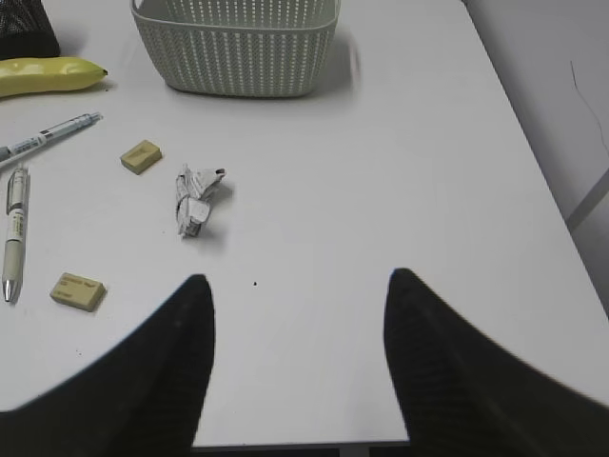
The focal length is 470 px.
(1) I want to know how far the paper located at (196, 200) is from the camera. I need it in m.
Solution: 0.388 m.
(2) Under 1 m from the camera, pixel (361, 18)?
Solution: Yes.
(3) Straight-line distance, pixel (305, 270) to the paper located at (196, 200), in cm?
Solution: 10.8 cm.
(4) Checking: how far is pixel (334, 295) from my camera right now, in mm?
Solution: 368 mm.
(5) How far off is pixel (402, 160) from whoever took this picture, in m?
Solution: 0.463 m.
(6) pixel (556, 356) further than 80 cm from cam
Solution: No.
